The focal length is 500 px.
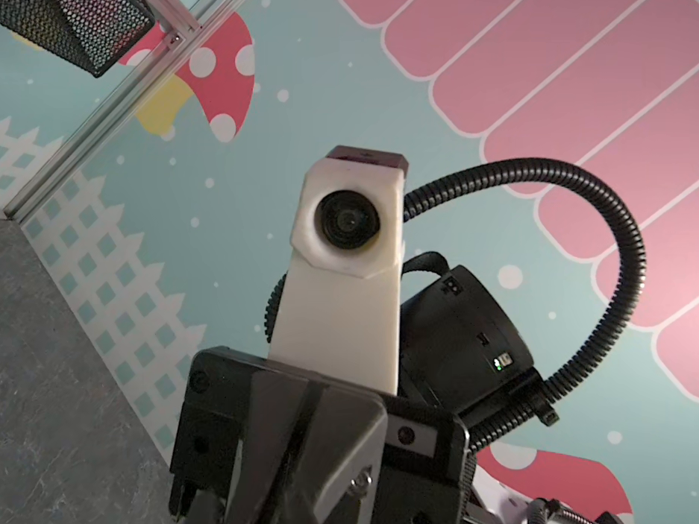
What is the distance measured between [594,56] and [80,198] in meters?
0.800

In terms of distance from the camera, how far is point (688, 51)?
71.8 cm

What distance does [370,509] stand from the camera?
168 millimetres

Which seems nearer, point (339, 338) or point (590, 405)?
point (339, 338)

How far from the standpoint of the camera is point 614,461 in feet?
2.434

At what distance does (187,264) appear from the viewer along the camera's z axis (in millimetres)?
783

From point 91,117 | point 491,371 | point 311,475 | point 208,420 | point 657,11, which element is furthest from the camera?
point 91,117

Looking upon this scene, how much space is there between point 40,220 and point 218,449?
816 millimetres

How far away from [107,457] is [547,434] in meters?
0.586

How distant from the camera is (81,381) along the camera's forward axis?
671 mm

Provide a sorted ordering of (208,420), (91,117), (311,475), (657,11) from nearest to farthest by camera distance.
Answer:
1. (311,475)
2. (208,420)
3. (657,11)
4. (91,117)

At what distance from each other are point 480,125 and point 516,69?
0.270ft

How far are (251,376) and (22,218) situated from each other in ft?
2.723

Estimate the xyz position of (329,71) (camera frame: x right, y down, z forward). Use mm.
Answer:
(-36, -273, 758)

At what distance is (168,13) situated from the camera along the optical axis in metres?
0.680

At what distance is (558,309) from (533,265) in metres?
0.062

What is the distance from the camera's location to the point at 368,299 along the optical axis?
18.3 centimetres

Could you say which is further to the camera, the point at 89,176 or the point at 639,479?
the point at 89,176

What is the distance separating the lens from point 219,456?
182mm

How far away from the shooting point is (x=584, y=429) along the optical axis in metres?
0.743

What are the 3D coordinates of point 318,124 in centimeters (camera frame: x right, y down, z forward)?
(-5.2, -19.7, 76.0)

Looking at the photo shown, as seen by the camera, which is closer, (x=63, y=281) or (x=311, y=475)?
(x=311, y=475)

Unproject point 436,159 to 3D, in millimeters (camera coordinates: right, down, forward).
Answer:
(115, -139, 746)
